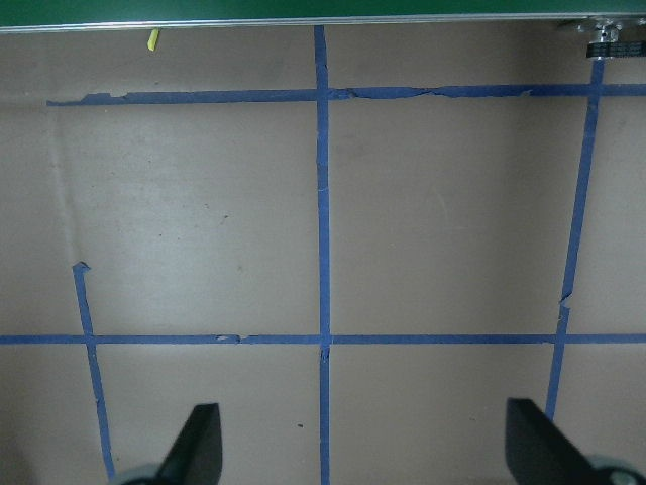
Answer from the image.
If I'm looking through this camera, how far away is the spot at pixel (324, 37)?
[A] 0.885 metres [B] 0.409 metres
[B]
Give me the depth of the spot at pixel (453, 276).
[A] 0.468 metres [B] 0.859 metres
[A]
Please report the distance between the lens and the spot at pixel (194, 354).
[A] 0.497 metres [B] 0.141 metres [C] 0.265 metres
[A]
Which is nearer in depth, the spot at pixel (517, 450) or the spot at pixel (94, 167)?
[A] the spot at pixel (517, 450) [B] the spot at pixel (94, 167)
[A]
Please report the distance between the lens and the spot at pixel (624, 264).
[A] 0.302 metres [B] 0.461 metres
[B]
